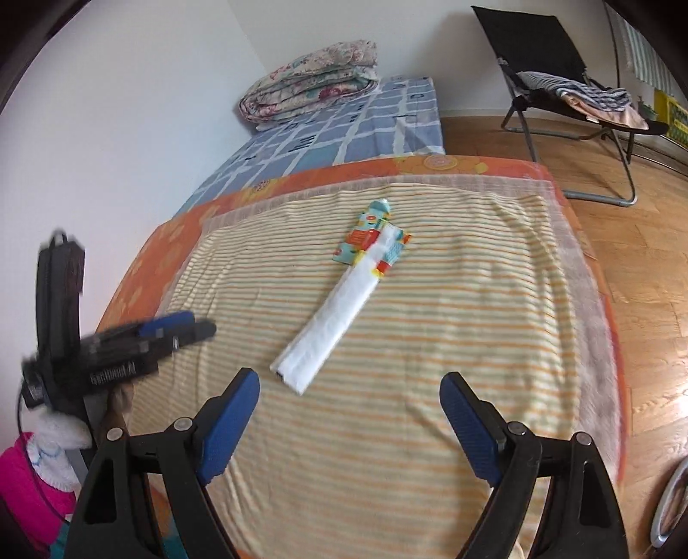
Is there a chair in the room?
Yes, there is a chair in the room.
Work out whether the surface at (220, 274) or the white folded bag near (327, 323) is the more distant one. Tell me briefly.
That's the surface at (220, 274).
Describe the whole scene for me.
A striped cloth is spread over an orange patterned cover, with a long white folded item with a colourful end lying on it. Behind it are a blue checked cover with a folded floral quilt on top, and a black folding chair stands on the wooden floor to the right. Black gripper fingers with blue pads reach in from the bottom, and another black gripper is held up on the left.
What's the distance to the striped blanket near (430, 344) from the camera position? Tell me briefly.
0.221 metres or so.
Using depth, how far is the striped blanket near (430, 344) from the surface at (281, 382)? Tell me briefly.
It comes to 0.145 metres.
The surface at (551, 186) — depth? Tell me briefly.
The surface at (551, 186) sits about 0.279 metres away.
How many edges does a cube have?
A cube has twelve edges.
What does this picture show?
It shows a room seen from a gripper's camera, with a white folded item lying on a striped cloth.
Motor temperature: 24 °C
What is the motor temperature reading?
The motor temperature is 24 °C.
